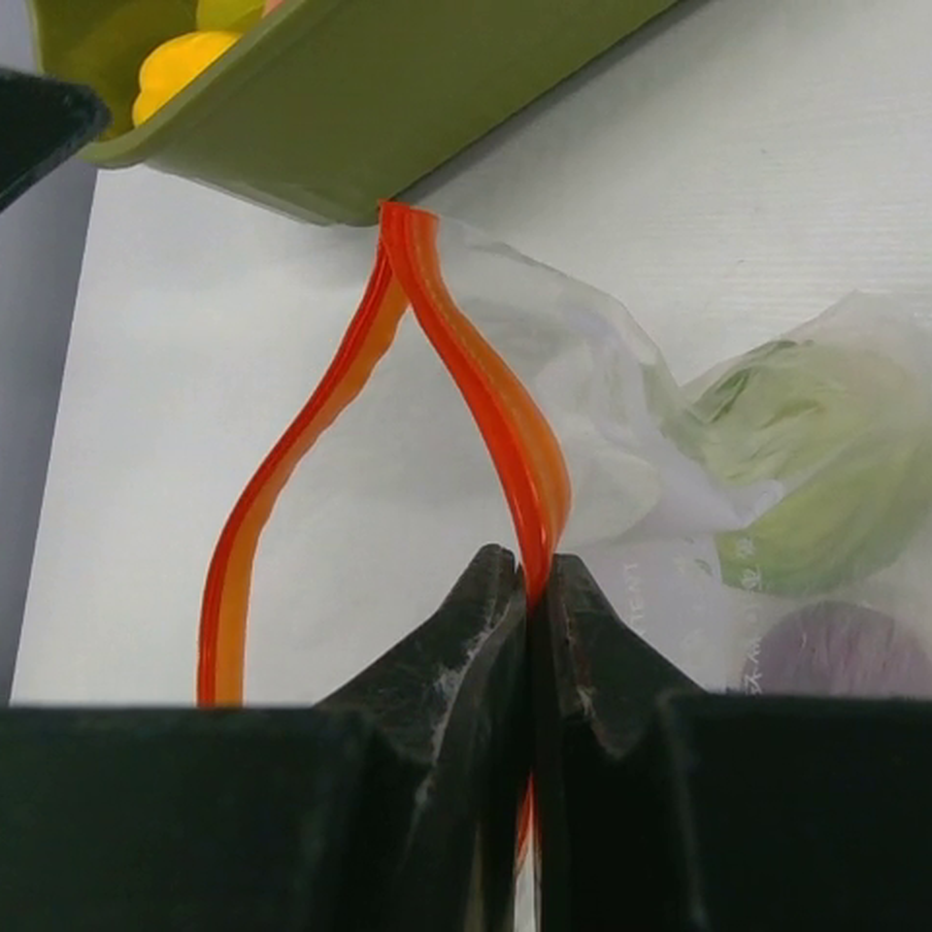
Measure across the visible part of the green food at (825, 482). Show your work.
Physical span ~ 10.6 cm
Opposite edges: (775, 344), (860, 579)
Span in the image = sqrt((860 - 775)**2 + (579 - 344)**2) = 250 px
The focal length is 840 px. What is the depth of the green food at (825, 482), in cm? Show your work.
Depth = focal length * physical span / span in the image = 840 * 10.6 / 250 = 35.6 cm
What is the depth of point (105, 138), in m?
0.423
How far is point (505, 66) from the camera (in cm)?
41.7
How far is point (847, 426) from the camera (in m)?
0.324
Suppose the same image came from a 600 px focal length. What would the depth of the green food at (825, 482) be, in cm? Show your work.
Depth = focal length * physical span / span in the image = 600 * 10.6 / 250 = 25.4 cm
